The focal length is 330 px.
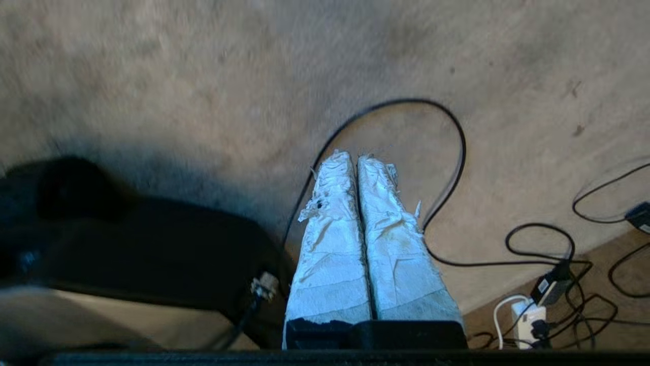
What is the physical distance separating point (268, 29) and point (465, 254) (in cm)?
56.1

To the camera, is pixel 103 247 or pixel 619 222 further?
pixel 619 222

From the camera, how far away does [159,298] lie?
0.951 feet

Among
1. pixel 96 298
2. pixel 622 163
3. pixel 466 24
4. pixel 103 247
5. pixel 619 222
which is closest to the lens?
pixel 96 298

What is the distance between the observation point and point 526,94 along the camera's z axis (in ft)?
1.54

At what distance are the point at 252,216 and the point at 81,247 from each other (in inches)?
10.78

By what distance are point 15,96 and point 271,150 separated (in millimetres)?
313

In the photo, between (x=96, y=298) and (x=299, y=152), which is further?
(x=299, y=152)

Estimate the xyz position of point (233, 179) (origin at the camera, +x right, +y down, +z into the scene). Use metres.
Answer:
(-0.141, -0.008, 0.494)

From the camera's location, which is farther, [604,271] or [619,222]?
[604,271]

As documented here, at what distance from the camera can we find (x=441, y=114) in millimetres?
468

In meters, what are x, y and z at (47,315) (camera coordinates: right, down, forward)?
(-0.229, 0.107, 0.266)

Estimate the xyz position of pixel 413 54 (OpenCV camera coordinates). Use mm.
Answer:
(110, -166, 414)

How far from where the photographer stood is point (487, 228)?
0.63m

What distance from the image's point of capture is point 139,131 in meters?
0.43

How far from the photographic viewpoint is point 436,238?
0.63 meters

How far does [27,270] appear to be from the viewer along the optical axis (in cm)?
25.2

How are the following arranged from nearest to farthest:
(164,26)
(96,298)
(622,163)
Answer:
1. (96,298)
2. (164,26)
3. (622,163)

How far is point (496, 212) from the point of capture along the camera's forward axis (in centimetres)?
60.9

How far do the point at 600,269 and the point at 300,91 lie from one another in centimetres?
85.8

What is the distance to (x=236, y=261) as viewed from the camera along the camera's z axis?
1.260 feet

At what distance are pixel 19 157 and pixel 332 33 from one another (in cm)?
45.0

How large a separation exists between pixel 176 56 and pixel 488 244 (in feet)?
2.10
